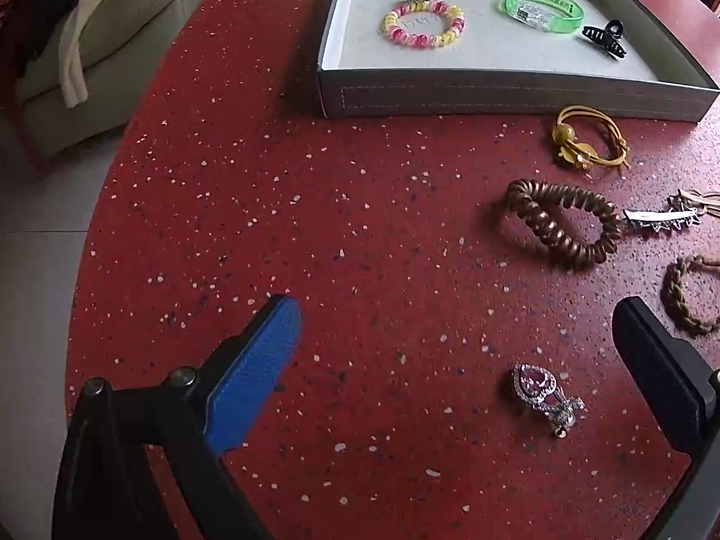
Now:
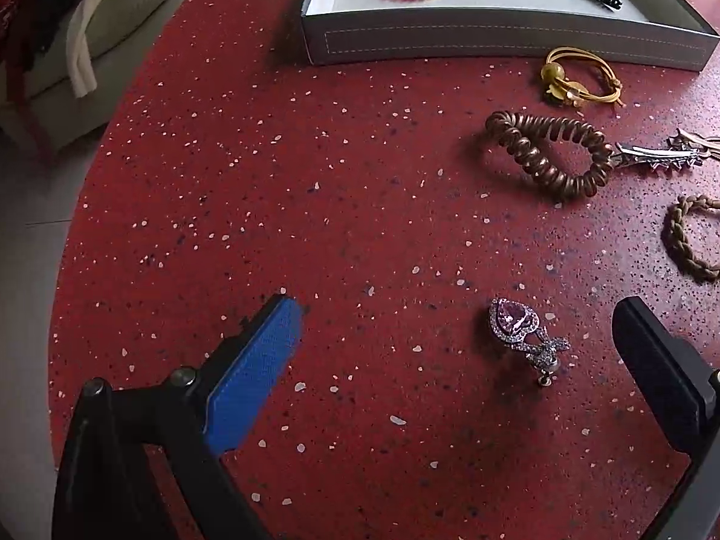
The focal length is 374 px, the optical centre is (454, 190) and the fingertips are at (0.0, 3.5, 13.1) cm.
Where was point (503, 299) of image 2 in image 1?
[524, 365]
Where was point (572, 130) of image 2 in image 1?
[585, 200]
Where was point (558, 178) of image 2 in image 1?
[572, 247]
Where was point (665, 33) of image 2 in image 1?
[669, 90]
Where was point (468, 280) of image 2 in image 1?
[492, 347]
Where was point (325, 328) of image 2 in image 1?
[361, 394]
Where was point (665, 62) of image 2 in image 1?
[667, 116]
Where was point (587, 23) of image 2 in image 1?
[597, 83]
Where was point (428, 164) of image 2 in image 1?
[450, 233]
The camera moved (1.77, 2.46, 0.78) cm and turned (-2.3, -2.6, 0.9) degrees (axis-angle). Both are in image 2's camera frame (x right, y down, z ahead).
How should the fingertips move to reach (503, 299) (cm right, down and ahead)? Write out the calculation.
Match in image 1: (524, 365)
Lens distortion: too large to triangulate
Depth ≈ 12.7 cm
Right of the camera = (x − centre x) × depth ÷ focal length = (503 − 454) × 12.7 ÷ 374 = 1.7 cm
Down from the camera = (y − centre y) × depth ÷ focal length = (299 − 190) × 12.7 ÷ 374 = 3.7 cm
From the fingertips = (right, down, depth) − fingertips = (1.7, 3.7, 12.7) − (0.0, 3.5, 13.1) = (1.7, 0.2, -0.4) cm
Between the fingers? yes
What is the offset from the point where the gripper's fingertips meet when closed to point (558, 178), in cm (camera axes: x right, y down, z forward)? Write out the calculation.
Match in image 1: (572, 247)
Lens distortion: too large to triangulate
Depth ≈ 15.4 cm
Right of the camera = (x − centre x) × depth ÷ focal length = (558 − 454) × 15.4 ÷ 374 = 4.3 cm
Down from the camera = (y − centre y) × depth ÷ focal length = (178 − 190) × 15.4 ÷ 374 = -0.5 cm
From the fingertips = (right, down, depth) − fingertips = (4.3, -0.5, 15.4) − (0.0, 3.5, 13.1) = (4.3, -4.0, 2.3) cm
Between the fingers? no
